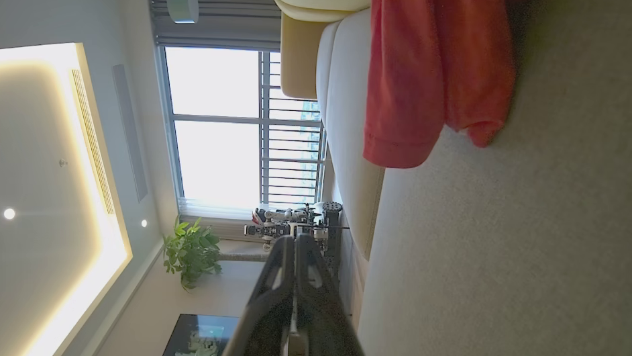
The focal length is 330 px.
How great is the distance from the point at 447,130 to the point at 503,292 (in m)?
0.127

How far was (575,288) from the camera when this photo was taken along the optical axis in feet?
0.480

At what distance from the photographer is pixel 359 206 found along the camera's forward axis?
756mm

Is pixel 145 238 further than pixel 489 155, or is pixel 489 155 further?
pixel 145 238

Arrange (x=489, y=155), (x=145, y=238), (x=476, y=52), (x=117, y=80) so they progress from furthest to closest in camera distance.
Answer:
1. (x=145, y=238)
2. (x=117, y=80)
3. (x=489, y=155)
4. (x=476, y=52)

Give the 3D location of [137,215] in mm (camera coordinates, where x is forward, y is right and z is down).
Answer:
(3734, -2115, 442)

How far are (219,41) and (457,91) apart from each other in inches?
152.49

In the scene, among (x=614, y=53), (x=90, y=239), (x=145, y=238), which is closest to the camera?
(x=614, y=53)

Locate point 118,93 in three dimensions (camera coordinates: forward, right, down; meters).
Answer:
(3.391, -2.055, -0.879)

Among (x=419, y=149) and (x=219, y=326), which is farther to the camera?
(x=219, y=326)

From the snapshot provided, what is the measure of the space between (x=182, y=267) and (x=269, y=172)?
1.620 meters

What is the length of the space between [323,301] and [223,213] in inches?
178.89

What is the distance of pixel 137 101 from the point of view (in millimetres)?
3736

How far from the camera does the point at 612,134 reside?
13.8 cm

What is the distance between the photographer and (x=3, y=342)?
1.936 meters

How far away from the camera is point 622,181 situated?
5.22 inches

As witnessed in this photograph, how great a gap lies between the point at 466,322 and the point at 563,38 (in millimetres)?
171

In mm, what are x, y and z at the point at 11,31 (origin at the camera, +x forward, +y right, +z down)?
(2110, -2036, -992)

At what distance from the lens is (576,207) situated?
15.1 centimetres

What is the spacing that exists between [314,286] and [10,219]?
9.546 feet

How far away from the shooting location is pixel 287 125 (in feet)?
13.638

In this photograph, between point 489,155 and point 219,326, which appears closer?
point 489,155

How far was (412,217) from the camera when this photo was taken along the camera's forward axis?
0.328 m
